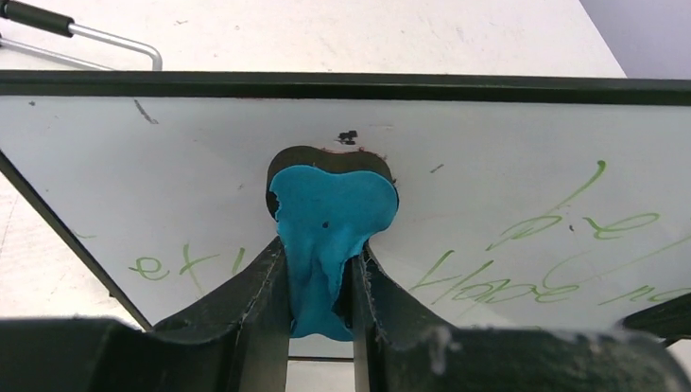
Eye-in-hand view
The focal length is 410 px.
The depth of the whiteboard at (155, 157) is 12.7 cm.
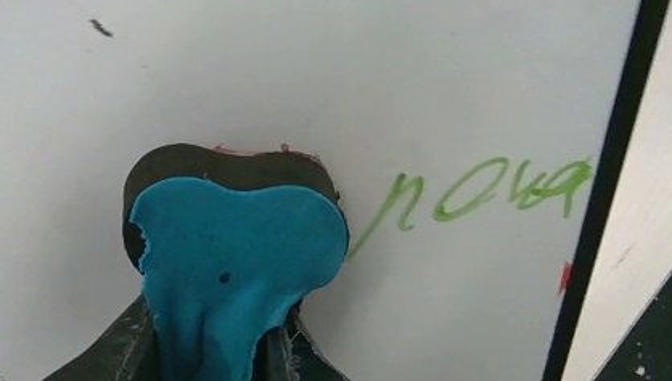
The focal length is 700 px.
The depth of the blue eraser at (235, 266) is 11.6 cm.
